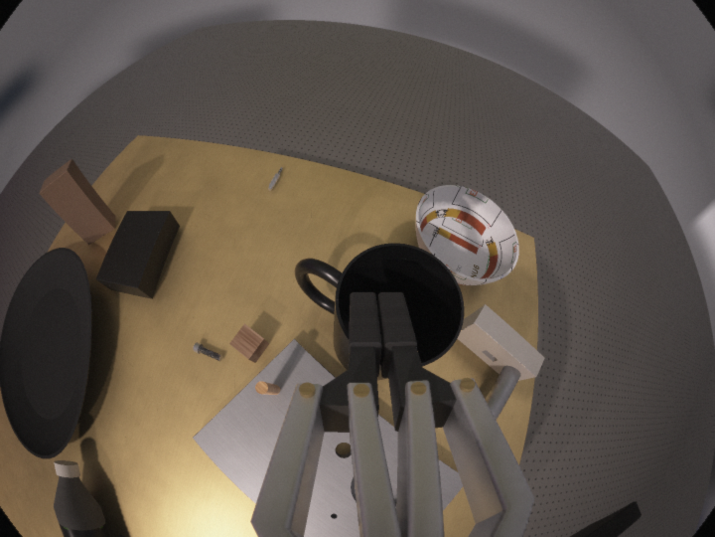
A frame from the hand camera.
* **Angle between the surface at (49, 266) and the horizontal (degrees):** 30°
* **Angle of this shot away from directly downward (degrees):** 28°
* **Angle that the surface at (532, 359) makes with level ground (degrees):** 0°
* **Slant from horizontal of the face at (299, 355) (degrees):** 0°
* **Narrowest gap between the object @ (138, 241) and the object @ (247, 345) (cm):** 11.4 cm
